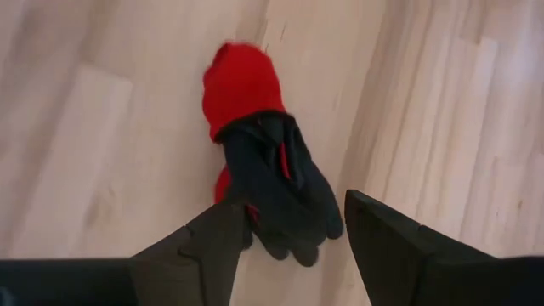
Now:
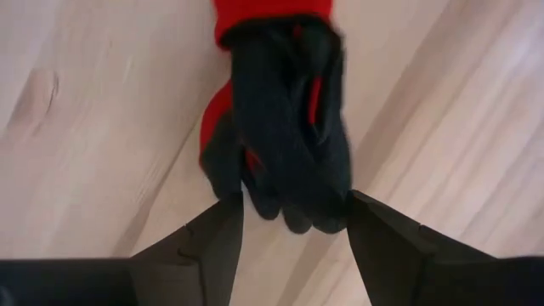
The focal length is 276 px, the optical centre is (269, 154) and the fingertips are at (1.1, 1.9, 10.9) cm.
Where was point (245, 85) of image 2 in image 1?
[235, 163]
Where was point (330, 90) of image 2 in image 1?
[292, 150]
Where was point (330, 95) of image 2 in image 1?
[293, 154]
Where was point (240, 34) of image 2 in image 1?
[226, 133]
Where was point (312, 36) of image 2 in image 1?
[270, 123]
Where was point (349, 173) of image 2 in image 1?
[337, 206]
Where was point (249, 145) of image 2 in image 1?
[248, 202]
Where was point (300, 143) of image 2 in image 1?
[284, 192]
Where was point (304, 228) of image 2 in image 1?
[314, 258]
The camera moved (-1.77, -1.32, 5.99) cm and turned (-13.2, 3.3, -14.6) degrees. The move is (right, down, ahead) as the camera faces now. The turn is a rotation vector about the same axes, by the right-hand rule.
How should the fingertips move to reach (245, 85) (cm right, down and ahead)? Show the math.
In image 1: (235, 163)
Lens distortion: small
With the camera's turn undone = (235, 163) rotated by (13.2, -3.3, 14.6) degrees = (225, 88)
Parallax in x = 225 − 245 = -20 px
Pixels from centre = 225 − 269 = -44 px
Depth = (focal length × move right − pixels from centre × move ahead) ÷ parallax = (276 × (-1.77) − (-44) × 5.99) ÷ (-20) = (-488.52 − (-263.56)) ÷ (-20) = -224.96 ÷ (-20) = 11.2 cm
Right of the camera = (x − centre x) × depth ÷ focal length = (245 − 269) × 11.2 ÷ 276 = -1.0 cm
Down from the camera = (y − centre y) × depth ÷ focal length = (85 − 154) × 11.2 ÷ 276 = -2.8 cm
Offset = (right, down, depth) − fingertips = (-1.0, -2.8, 11.2) − (1.1, 1.9, 10.9) = (-2.1, -4.7, 0.3) cm
If I closed now, would that point be between the fingertips? no
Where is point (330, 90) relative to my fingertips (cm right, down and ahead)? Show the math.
In image 1: (292, 150)
Lens distortion: small
With the camera's turn undone = (292, 150) rotated by (13.2, -3.3, 14.6) degrees = (285, 90)
Parallax in x = 285 − 330 = -45 px
Pixels from centre = 285 − 269 = 16 px
Depth = (focal length × move right − pixels from centre × move ahead) ÷ parallax = (276 × (-1.77) − 16 × 5.99) ÷ (-45) = (-488.52 − 95.84) ÷ (-45) = -584.36 ÷ (-45) = 13.0 cm
Right of the camera = (x − centre x) × depth ÷ focal length = (330 − 269) × 13.0 ÷ 276 = 2.9 cm
Down from the camera = (y − centre y) × depth ÷ focal length = (90 − 154) × 13.0 ÷ 276 = -3.0 cm
Offset = (right, down, depth) − fingertips = (2.9, -3.0, 13.0) − (1.1, 1.9, 10.9) = (1.8, -4.9, 2.1) cm
If I closed now, would that point be between the fingertips? no
